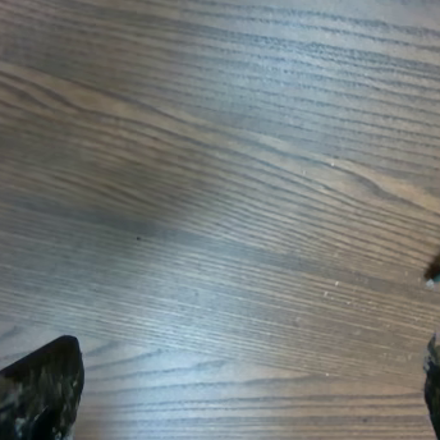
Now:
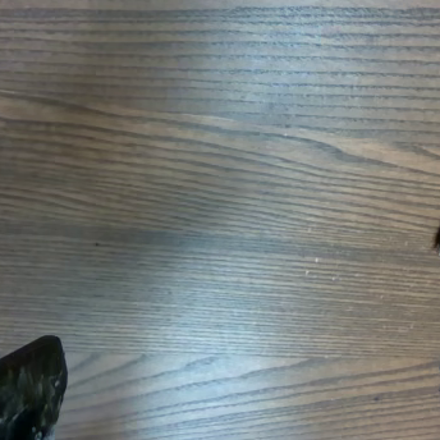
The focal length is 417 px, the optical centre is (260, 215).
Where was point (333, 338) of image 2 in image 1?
[337, 358]
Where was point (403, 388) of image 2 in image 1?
[391, 413]
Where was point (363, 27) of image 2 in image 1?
[420, 80]
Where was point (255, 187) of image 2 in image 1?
[295, 208]
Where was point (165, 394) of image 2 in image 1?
[171, 390]
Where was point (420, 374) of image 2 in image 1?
[408, 402]
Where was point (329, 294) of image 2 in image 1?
[341, 317]
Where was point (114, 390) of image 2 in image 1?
[124, 380]
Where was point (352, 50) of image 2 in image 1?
[405, 98]
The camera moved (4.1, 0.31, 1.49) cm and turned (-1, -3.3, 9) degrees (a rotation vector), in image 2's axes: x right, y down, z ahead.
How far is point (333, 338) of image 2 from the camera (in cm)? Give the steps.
Same point in image 1: (337, 358)
Lens distortion: small
With the camera's turn undone = (337, 358) rotated by (1, 3.3, -9) degrees = (383, 336)
Disparity in x = 383 - 333 = 50 px
Pixels from centre = 383 - 260 = 123 px
Depth = (focal length * move right - pixels from centre * move ahead) / disparity = (417 * 4.1 - 123 * 1.49) / 50 = (1709.7 - 183.27) / 50 = 1526.43 / 50 = 30.5 cm
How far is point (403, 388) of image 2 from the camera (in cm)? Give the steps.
Same point in image 1: (391, 413)
Lens distortion: small
With the camera's turn undone = (391, 413) rotated by (1, 3.3, -9) degrees = (446, 383)
Disparity in x = 446 - 403 = 43 px
Pixels from centre = 446 - 260 = 186 px
Depth = (focal length * move right - pixels from centre * move ahead) / disparity = (417 * 4.1 - 186 * 1.49) / 43 = (1709.7 - 277.14) / 43 = 1432.56 / 43 = 33.3 cm
